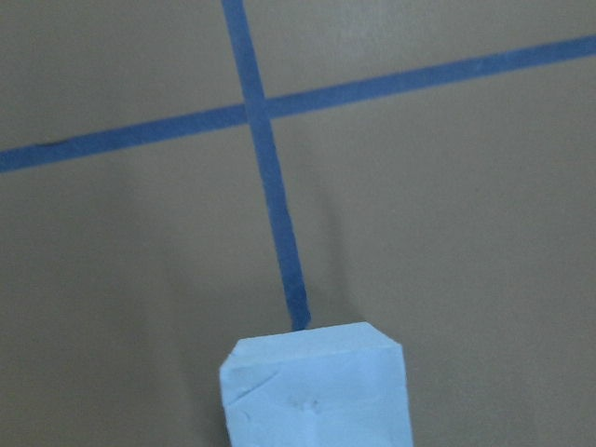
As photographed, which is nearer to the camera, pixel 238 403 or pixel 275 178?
pixel 238 403

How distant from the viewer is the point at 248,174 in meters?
0.205

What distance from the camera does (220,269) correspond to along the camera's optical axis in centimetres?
20.2

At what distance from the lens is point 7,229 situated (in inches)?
7.89

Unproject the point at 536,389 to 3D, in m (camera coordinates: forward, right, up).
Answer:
(0.202, 0.112, -0.077)

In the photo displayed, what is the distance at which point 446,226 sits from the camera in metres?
0.206

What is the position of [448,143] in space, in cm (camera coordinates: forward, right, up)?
(20.9, 7.3, 3.9)

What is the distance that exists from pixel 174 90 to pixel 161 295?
9.7 cm

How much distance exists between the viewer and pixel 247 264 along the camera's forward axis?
0.202 m

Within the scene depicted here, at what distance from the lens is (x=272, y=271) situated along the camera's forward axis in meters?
0.202

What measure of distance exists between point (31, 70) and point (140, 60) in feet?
0.170

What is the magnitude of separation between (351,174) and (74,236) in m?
0.133

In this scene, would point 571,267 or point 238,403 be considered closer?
point 238,403

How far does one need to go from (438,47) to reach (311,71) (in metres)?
0.063

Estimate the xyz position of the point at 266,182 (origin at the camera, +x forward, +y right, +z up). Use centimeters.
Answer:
(20.5, -1.5, 2.0)

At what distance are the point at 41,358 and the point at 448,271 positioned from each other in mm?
193

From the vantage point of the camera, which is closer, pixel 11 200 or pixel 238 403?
pixel 238 403

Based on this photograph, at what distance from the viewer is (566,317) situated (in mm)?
205

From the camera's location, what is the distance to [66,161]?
203mm

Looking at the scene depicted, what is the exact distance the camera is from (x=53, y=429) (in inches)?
7.69
